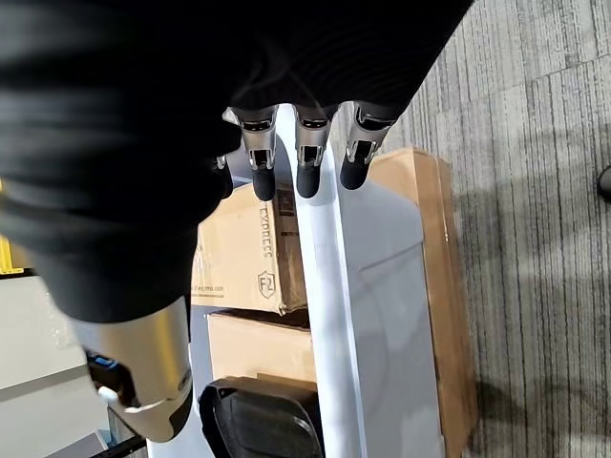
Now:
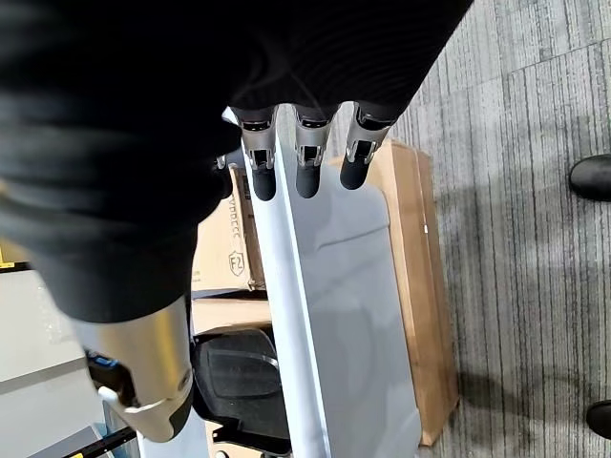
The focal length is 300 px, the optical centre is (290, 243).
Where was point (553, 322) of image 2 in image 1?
[580, 336]
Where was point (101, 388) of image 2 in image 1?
on the gripper
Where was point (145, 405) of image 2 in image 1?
on the gripper
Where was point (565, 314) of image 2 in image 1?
[593, 328]
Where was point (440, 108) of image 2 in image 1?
[460, 115]
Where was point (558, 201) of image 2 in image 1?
[585, 211]
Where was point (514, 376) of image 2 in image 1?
[537, 392]
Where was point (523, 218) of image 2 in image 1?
[549, 229]
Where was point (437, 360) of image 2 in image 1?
[459, 375]
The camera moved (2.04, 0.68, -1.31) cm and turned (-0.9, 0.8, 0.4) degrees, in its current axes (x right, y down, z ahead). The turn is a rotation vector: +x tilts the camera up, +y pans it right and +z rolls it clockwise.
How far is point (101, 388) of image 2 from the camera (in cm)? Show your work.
Match in image 1: it moves with the camera, so can't triangulate
Depth by eye ≈ 7.4 cm
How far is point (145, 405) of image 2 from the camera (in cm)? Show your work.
Match in image 1: it moves with the camera, so can't triangulate
Depth by eye ≈ 7.9 cm
